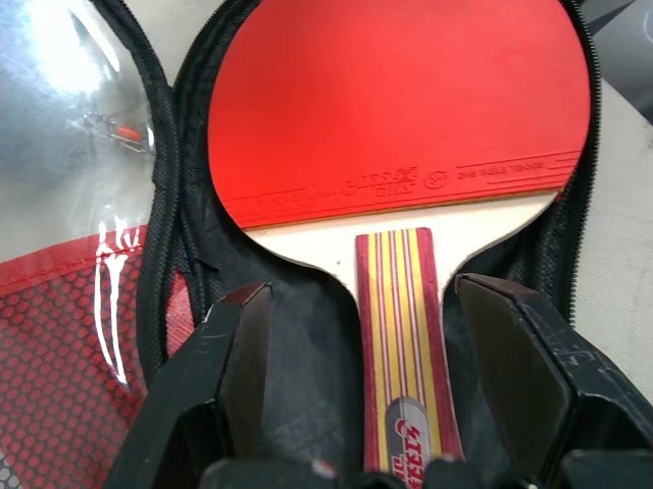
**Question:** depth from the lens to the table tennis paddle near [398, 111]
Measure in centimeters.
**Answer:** 14.3 centimeters

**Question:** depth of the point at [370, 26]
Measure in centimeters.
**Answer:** 15.9 centimeters

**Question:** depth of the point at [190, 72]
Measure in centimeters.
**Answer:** 17.3 centimeters

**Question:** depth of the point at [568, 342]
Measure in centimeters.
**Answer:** 6.9 centimeters

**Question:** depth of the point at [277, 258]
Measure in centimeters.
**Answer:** 14.1 centimeters

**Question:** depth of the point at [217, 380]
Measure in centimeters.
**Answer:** 6.3 centimeters

